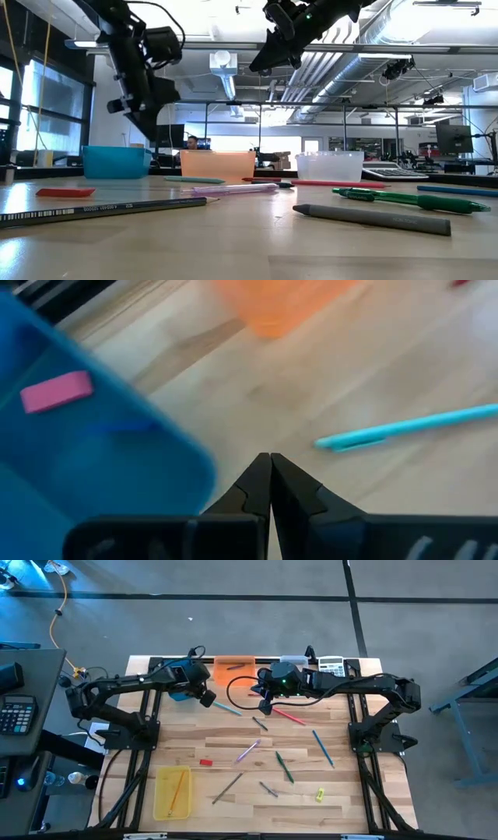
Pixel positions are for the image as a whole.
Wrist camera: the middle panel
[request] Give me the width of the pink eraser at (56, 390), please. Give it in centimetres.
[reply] 2.0 centimetres
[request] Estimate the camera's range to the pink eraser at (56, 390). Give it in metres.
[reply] 0.185 metres
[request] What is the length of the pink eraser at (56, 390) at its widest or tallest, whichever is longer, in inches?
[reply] 2.0 inches
